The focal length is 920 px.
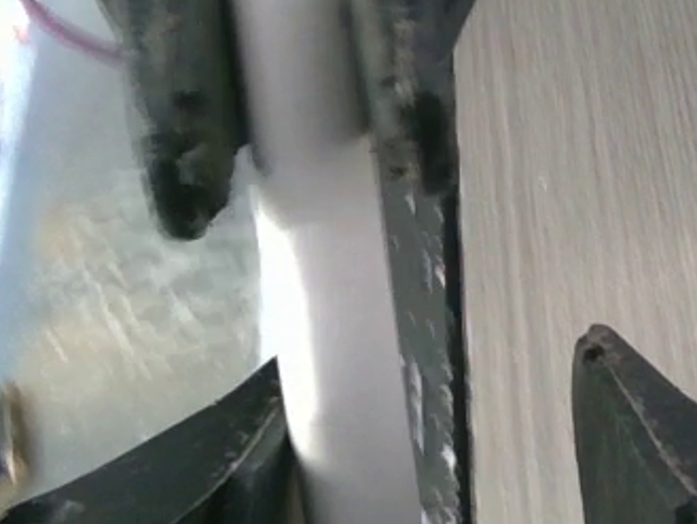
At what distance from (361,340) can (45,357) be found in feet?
2.027

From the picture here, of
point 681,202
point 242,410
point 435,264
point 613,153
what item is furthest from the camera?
point 435,264

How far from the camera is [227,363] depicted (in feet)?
1.699

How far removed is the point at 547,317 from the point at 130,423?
0.297 metres

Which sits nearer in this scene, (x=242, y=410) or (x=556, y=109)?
(x=242, y=410)

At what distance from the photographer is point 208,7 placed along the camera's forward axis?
0.077 meters

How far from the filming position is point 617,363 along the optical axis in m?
0.118

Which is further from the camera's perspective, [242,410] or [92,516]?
[242,410]

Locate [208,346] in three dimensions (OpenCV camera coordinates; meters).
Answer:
(-0.076, 0.047, 0.536)

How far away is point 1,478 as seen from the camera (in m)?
0.637

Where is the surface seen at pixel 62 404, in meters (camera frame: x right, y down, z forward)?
(-0.185, 0.093, 0.638)

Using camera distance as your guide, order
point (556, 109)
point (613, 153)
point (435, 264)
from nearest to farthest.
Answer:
point (613, 153) → point (556, 109) → point (435, 264)

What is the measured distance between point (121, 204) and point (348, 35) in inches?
23.48

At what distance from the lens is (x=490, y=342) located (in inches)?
15.44

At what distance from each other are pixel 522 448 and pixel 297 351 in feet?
0.943

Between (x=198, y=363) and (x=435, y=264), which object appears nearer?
(x=435, y=264)

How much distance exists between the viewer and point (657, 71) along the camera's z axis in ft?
1.203

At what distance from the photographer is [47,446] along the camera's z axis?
63.7cm

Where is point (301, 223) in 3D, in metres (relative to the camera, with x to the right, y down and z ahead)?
(-0.004, -0.004, 0.090)

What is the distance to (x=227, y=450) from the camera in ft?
0.311

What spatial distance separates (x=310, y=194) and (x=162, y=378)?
0.488 metres

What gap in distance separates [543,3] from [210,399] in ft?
0.907

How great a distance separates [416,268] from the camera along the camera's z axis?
44.0 cm
